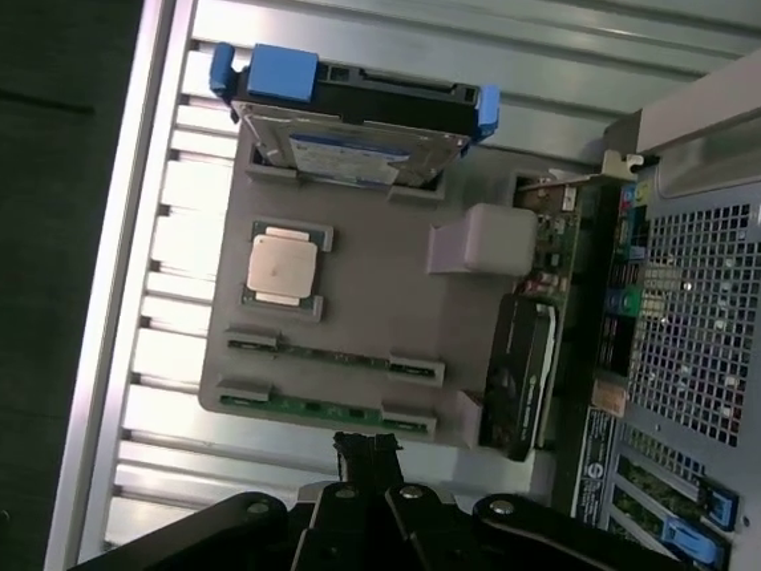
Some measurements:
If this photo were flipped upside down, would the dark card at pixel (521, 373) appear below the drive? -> no
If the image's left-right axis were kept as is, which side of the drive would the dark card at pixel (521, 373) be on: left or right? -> right
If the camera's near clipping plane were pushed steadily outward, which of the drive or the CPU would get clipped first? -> the drive
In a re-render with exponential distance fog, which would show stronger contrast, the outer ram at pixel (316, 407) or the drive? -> the drive
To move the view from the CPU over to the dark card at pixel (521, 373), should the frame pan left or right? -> right
